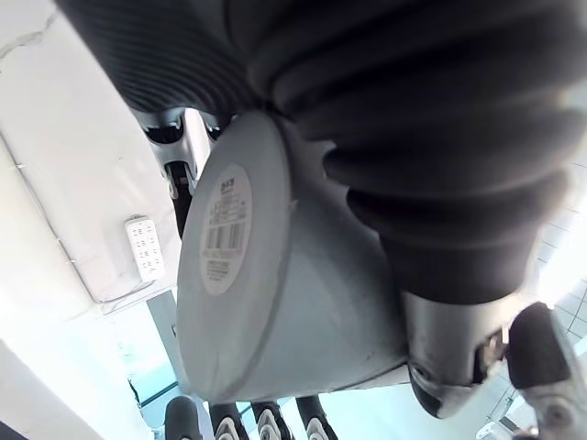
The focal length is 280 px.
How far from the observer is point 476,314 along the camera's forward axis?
6.9 centimetres

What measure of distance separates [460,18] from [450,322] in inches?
2.55

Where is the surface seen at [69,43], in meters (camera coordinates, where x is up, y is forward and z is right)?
(0.335, 0.504, -0.422)

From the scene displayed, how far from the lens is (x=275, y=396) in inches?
3.14

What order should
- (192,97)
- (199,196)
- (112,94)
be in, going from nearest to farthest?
(192,97) → (199,196) → (112,94)

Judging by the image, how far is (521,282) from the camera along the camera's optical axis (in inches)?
2.63

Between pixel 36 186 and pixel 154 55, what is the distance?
742 mm

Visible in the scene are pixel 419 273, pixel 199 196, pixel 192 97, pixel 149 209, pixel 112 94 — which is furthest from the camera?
pixel 149 209

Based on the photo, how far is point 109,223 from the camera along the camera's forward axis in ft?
2.391

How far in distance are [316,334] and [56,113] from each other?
0.723 m

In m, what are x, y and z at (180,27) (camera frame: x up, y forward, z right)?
(0.045, 0.062, -0.027)

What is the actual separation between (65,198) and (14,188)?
0.579ft

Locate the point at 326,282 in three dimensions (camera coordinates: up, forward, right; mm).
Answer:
(-15, 74, 7)

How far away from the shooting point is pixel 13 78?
48.6 cm

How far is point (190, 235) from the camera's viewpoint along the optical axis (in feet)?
0.364

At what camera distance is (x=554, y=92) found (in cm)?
4.9

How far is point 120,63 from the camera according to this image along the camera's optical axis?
78mm

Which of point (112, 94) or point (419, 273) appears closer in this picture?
point (419, 273)

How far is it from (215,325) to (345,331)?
0.129ft

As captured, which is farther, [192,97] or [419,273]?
[192,97]

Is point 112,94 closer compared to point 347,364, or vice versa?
point 347,364

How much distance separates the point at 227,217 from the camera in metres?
0.090

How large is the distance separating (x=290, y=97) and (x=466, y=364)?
0.269 ft
